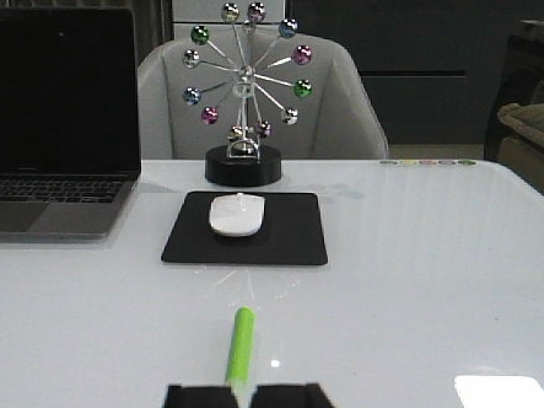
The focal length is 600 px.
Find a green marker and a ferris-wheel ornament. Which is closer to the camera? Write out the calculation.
Green marker: pixel (240, 360), depth ~ 41.8 cm
Ferris-wheel ornament: pixel (242, 164), depth ~ 78.0 cm
Compare the depths: 41.8 < 78.0
Answer: green marker
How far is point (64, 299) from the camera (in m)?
0.524
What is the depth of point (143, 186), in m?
0.797
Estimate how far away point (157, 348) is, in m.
0.457
